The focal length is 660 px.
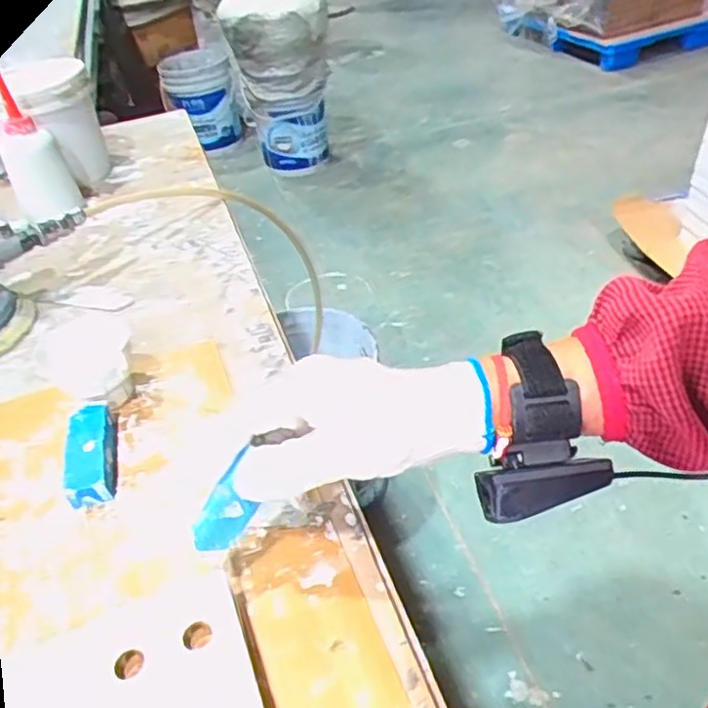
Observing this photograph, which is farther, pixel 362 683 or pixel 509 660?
pixel 509 660

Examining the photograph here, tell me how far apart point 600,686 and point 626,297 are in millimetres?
952

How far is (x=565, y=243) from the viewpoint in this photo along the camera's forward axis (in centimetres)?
193.8

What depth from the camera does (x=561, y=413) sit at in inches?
13.02

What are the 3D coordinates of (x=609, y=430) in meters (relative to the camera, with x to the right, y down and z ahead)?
(0.133, 0.040, 0.344)

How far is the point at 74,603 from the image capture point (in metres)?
0.360

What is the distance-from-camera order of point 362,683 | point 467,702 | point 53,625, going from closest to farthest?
1. point 362,683
2. point 53,625
3. point 467,702

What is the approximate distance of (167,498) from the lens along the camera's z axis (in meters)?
0.411

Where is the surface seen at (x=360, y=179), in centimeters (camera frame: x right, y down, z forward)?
(2.5, -69.3, 261.7)

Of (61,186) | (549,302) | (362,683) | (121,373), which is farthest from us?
(549,302)

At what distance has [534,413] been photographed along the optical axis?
330mm

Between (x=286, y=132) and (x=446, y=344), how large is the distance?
1.362m

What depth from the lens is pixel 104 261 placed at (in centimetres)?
66.6

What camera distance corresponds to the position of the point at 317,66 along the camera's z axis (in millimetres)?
2624

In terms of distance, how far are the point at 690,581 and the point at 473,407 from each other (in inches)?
42.95

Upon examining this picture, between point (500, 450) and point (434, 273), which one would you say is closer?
point (500, 450)

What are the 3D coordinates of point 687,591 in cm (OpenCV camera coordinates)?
(59.8, 42.6, 118.1)

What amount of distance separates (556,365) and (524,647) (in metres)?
0.944

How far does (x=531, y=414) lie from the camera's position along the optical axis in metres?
0.330

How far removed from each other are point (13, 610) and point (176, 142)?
0.696m

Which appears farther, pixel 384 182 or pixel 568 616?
pixel 384 182

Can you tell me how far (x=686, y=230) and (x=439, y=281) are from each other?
0.660 meters

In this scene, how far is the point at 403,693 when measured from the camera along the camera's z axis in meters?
0.309
